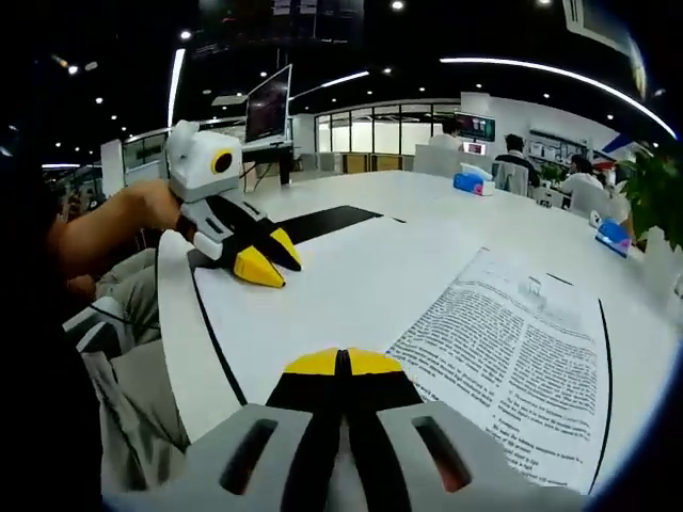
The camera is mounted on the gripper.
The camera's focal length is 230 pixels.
### Quick one: depth of the spot at [355, 203] in millimeters? No need to be exact.
About 479 mm

### How far do you reckon the spot at [366, 158] is from the spot at [342, 348] in millimeters? No need to be exact.
About 6079 mm

### Please tell me the depth of the spot at [342, 348] as seen from the camera. I need it in millimeters. No need to be exact.
About 132 mm

### I want to know how far the spot at [463, 133] is from the camera. I need it in millimeters. No need to be exact.
About 2453 mm

### hey which is further back, the spot at [377, 319] or the spot at [439, 270]
The spot at [439, 270]

### Between the spot at [186, 168] and the spot at [366, 158], what's closest to the camera?
The spot at [186, 168]

